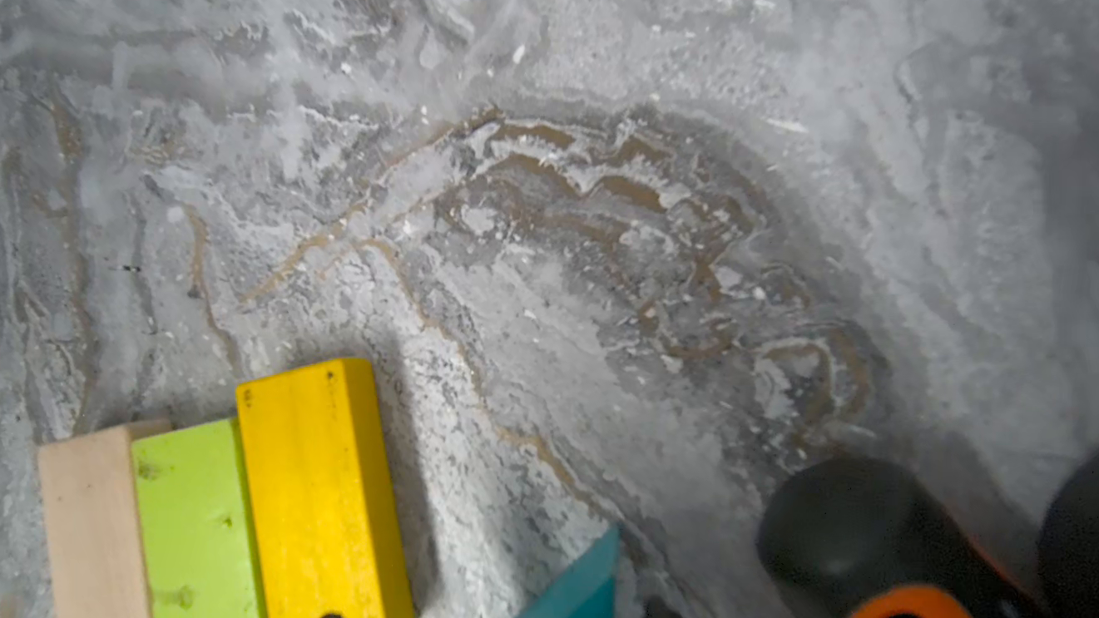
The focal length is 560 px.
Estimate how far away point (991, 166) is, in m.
0.11
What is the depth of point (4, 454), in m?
0.16
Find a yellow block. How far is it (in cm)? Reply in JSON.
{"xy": [307, 411], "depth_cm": 12.1}
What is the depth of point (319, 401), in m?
0.12
